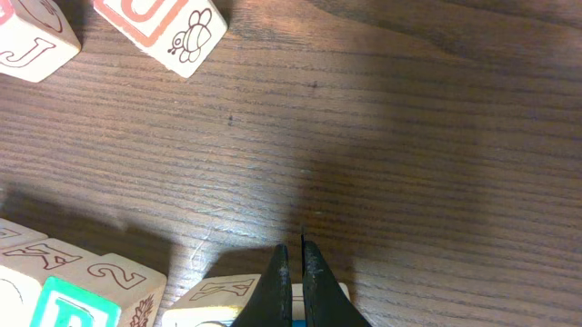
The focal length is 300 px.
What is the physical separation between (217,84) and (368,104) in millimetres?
64

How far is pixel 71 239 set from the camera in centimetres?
13.3

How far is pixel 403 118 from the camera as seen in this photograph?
117mm

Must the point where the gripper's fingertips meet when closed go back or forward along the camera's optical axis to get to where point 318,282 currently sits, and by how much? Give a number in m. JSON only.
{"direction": "back", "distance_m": 0.025}

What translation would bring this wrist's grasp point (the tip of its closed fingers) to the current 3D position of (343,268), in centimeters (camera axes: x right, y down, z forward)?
(2.2, 0.8, 2.3)

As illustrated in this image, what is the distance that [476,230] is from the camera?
0.112 metres

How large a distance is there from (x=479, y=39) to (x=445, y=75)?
0.064 feet

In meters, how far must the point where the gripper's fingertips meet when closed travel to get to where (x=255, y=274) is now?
0.031

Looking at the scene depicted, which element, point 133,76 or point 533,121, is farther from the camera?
point 133,76

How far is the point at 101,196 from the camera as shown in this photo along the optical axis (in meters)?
0.132

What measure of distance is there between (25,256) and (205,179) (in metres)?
0.073

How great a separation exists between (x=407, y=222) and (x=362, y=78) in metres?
0.061

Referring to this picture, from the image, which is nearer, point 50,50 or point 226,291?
point 226,291

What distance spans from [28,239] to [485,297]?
0.187 m

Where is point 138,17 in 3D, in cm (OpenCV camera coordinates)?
(-5.1, -5.0, 10.1)

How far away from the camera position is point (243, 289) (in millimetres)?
104

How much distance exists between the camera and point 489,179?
112 millimetres

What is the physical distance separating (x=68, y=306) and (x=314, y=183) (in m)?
0.097

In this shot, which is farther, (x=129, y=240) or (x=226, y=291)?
(x=129, y=240)

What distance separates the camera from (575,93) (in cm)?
11.0

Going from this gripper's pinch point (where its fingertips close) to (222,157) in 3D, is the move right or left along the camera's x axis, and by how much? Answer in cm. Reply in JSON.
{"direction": "left", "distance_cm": 2.8}

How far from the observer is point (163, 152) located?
0.130 metres

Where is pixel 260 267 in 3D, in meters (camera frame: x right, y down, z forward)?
(-0.011, 0.044, 0.122)

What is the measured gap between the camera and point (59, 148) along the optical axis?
5.36 inches

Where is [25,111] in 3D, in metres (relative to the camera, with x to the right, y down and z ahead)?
(-0.125, -0.024, 0.139)
